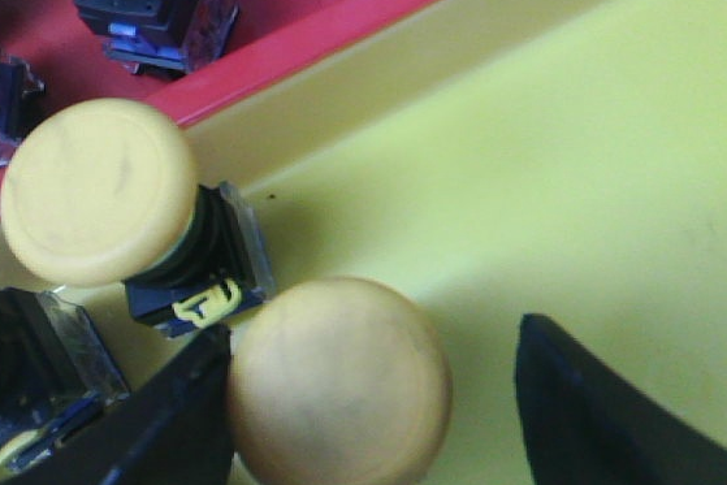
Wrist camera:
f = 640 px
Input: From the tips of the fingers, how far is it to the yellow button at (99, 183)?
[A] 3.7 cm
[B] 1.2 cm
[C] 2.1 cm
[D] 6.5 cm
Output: [D]
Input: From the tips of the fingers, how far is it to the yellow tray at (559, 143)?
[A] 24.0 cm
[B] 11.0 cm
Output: [B]
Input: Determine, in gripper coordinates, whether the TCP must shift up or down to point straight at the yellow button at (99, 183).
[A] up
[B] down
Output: [A]
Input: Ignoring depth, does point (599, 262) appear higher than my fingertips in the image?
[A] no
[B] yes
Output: [B]
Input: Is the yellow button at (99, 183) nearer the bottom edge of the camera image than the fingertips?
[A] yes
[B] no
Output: [B]
